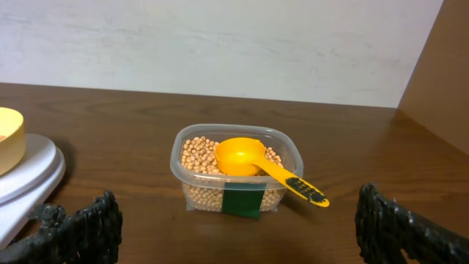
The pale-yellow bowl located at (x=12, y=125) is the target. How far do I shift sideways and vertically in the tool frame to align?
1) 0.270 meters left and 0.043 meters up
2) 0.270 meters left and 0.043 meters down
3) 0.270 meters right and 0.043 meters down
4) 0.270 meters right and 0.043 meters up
2)
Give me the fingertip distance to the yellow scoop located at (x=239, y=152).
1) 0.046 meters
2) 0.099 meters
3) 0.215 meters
3)
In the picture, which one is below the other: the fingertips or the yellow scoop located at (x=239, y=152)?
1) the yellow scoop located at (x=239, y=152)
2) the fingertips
2)
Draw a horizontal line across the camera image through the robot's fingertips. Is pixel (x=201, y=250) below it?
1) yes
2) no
1)
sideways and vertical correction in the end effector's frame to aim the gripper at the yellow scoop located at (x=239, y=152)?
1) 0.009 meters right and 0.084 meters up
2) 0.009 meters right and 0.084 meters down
2)
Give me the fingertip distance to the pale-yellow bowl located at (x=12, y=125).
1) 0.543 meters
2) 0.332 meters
2)
